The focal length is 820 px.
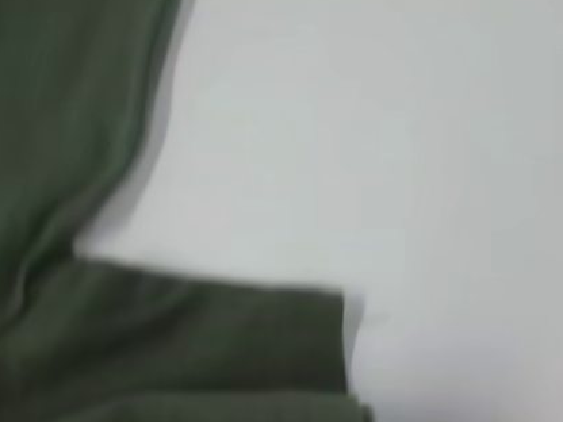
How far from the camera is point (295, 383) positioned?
25.2 cm

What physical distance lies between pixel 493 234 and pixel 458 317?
32mm

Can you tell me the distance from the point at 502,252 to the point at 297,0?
120mm

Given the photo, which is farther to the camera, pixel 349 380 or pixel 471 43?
pixel 471 43

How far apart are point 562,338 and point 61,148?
174mm

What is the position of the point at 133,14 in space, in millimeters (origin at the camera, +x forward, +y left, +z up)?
(299, 54, 71)

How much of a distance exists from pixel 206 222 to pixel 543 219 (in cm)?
11.3

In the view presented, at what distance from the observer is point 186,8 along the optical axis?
0.305 metres

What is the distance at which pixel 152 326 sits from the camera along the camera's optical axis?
25.4 centimetres

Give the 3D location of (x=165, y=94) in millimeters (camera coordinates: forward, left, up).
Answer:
(290, 41, 41)

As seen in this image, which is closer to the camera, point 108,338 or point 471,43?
point 108,338

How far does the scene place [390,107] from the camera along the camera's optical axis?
295mm

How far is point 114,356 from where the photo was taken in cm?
24.9

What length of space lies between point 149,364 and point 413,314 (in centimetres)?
8.5

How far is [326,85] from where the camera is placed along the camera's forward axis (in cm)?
30.0

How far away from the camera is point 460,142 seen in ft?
0.956

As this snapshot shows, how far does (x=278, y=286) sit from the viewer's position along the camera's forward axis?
0.265 m

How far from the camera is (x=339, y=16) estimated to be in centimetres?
31.2

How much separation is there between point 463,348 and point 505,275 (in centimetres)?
3.0

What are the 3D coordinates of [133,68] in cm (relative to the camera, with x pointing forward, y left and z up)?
(28.8, 5.2, 5.0)
